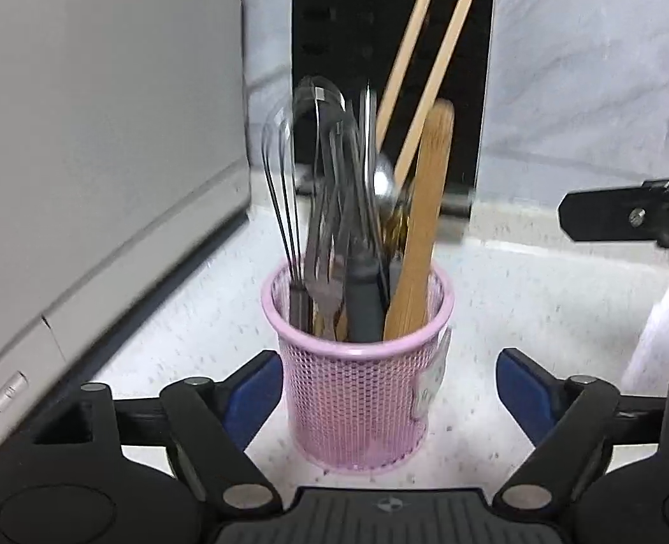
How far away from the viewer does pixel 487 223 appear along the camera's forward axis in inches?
18.34

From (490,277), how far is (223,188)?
0.844 feet

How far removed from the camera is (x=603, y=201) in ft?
0.417

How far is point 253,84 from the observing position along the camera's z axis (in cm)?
46.0

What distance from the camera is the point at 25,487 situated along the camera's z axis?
57 millimetres

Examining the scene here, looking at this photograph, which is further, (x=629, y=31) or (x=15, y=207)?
(x=629, y=31)

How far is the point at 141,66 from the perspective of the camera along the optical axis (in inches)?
11.73

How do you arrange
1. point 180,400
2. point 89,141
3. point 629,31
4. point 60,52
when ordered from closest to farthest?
point 180,400, point 60,52, point 89,141, point 629,31

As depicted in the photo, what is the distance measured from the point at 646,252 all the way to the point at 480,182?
197 millimetres

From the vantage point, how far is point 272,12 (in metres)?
0.416

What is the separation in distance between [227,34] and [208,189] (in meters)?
0.142

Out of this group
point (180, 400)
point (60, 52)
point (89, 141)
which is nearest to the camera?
point (180, 400)

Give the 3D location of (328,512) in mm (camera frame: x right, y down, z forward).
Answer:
(-2, 34, 62)

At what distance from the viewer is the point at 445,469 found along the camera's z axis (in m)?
0.249

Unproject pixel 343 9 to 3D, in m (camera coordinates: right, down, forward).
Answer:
(0.003, -0.217, 0.354)

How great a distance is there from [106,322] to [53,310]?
0.051 m

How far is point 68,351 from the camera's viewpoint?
28.5 centimetres

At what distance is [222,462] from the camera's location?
7.6 centimetres

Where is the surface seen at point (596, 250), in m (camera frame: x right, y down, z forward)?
(0.263, -0.019, 0.431)

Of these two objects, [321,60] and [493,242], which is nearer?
[321,60]

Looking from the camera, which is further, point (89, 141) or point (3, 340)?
point (89, 141)

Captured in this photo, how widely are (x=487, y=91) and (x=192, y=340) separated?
0.338 m

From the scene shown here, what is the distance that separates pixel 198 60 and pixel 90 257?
18.3cm
